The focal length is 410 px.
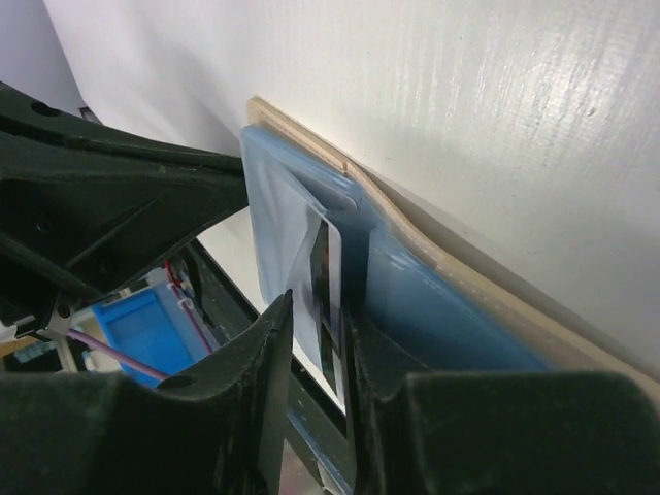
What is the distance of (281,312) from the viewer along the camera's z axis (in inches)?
5.00

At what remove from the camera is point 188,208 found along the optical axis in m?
0.167

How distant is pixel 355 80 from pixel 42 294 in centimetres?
15.1

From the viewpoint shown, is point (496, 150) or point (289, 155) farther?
point (289, 155)

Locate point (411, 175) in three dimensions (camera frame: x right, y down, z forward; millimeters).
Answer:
(20, -19, 102)

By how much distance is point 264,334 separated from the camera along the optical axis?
10.4cm

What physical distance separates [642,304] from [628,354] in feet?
0.038

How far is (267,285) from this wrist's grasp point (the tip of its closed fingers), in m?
0.040

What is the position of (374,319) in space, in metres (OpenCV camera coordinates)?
(0.013, 0.021, 0.121)

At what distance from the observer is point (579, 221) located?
0.239ft

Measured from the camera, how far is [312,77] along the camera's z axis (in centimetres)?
11.8

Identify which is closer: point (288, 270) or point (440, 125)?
point (440, 125)

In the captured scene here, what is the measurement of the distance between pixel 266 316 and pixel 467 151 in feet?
0.234

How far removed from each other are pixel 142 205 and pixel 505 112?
138mm

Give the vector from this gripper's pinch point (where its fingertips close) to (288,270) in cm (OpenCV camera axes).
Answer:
(-1.1, -1.2, 0.6)

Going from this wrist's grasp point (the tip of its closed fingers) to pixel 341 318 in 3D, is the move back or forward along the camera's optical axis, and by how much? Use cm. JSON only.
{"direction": "back", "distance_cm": 2.4}

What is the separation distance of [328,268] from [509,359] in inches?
2.22

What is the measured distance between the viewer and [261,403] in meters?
0.096

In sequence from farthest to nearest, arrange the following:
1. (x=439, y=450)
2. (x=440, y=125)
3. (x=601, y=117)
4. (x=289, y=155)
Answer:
(x=289, y=155) > (x=440, y=125) > (x=601, y=117) > (x=439, y=450)

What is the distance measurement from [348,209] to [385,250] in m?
0.018

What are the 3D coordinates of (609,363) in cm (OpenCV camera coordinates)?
(5.5, 2.2, 7.9)

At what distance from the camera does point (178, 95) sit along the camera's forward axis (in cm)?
21.8

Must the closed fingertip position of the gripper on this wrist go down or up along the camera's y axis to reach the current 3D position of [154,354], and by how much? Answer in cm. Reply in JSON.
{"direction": "down", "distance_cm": 17.3}

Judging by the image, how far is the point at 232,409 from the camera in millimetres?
70

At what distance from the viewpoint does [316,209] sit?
119 mm

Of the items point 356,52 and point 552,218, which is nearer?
point 552,218

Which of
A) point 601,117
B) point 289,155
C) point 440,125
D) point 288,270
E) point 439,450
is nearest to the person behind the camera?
point 439,450
